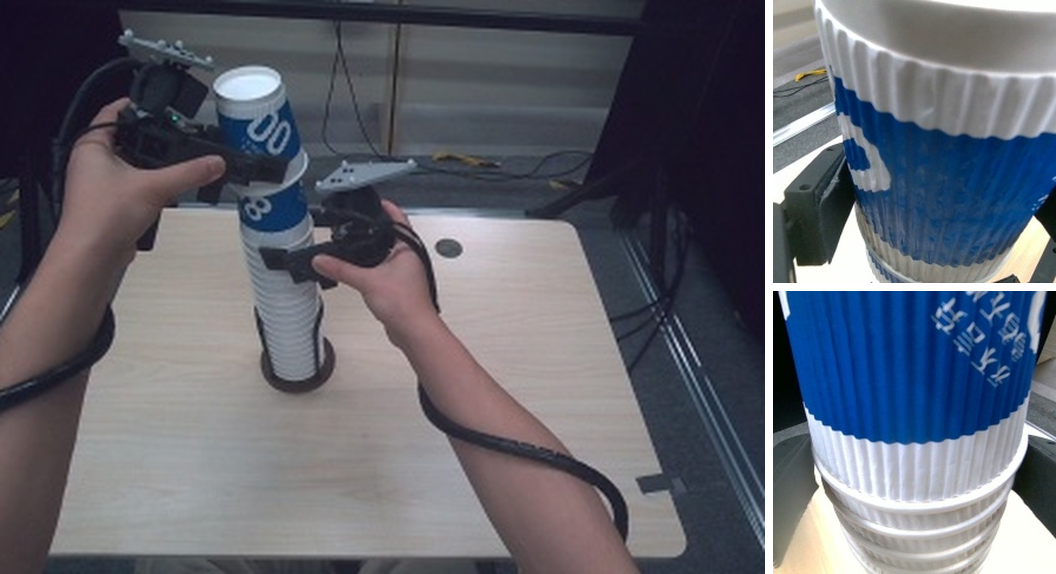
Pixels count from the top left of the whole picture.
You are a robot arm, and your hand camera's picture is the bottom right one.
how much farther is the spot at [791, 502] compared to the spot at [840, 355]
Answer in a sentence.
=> Behind the spot at [840, 355], at a greater camera distance, sits the spot at [791, 502], by 3.1 centimetres.
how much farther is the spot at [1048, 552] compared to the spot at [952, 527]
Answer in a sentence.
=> Behind the spot at [952, 527], at a greater camera distance, sits the spot at [1048, 552], by 26.0 centimetres.
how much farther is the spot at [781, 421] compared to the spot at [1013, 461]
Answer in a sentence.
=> Behind the spot at [1013, 461], at a greater camera distance, sits the spot at [781, 421], by 122.7 centimetres.
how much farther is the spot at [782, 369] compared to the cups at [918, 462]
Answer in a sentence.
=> Behind the cups at [918, 462], at a greater camera distance, sits the spot at [782, 369], by 107.1 centimetres.
